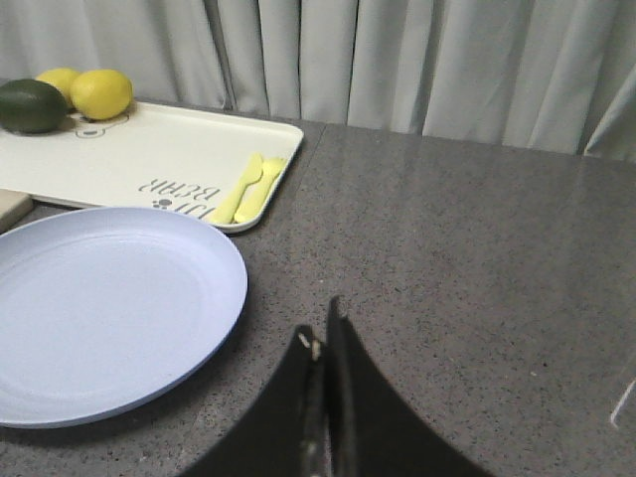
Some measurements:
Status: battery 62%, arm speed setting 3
> Where does the plate near <100, 309> sit laterally compared with the fingertips (inches)?
6.8 inches left
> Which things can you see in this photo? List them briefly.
Plate, tray, yellow utensils, lemon-like fruit, dark green avocado-like item, curtain, dark gripper
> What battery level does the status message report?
62%
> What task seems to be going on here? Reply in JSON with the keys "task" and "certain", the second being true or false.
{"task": "moving items between the tray and the plate", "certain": false}
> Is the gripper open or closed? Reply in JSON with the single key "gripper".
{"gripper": "closed"}
> Along the line the hand is pointing, how far ahead of the fingertips does the plate near <100, 309> lie (inches)?
approximately 9.5 inches
